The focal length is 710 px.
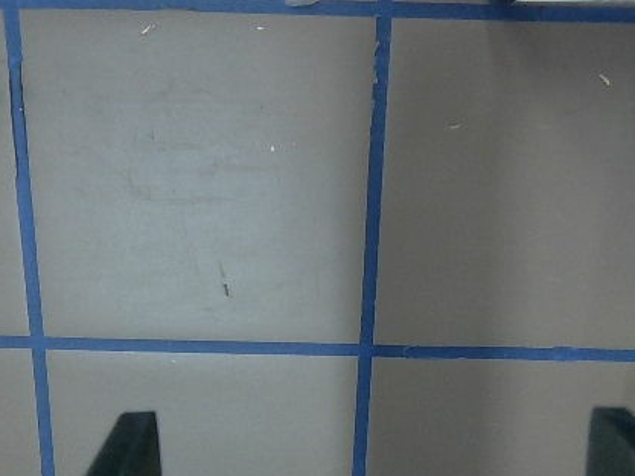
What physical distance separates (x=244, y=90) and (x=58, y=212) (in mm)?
155

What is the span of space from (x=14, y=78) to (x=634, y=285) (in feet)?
1.476

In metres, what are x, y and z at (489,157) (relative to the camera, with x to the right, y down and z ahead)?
(0.117, -0.055, 0.484)

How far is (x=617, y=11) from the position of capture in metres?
0.459

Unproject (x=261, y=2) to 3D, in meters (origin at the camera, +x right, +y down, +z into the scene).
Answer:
(-0.036, -0.151, 0.458)

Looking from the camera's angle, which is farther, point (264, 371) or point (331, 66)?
point (264, 371)

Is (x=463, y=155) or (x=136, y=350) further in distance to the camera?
(x=136, y=350)

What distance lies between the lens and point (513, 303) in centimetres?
51.2

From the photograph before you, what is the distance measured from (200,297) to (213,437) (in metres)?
0.114

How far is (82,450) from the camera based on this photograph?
545mm

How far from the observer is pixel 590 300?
1.678ft

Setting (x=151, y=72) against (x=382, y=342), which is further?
(x=382, y=342)

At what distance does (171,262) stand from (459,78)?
0.234 m

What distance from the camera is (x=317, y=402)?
0.533m

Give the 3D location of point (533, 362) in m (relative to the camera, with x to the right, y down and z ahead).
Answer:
(0.160, 0.092, 0.525)

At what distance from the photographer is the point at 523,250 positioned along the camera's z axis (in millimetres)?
501

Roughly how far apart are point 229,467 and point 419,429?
0.149 metres

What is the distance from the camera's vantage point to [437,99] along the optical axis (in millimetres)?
474

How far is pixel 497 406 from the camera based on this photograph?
21.02 inches

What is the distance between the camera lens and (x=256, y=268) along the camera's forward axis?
0.505 m

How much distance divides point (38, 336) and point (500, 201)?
0.345 meters
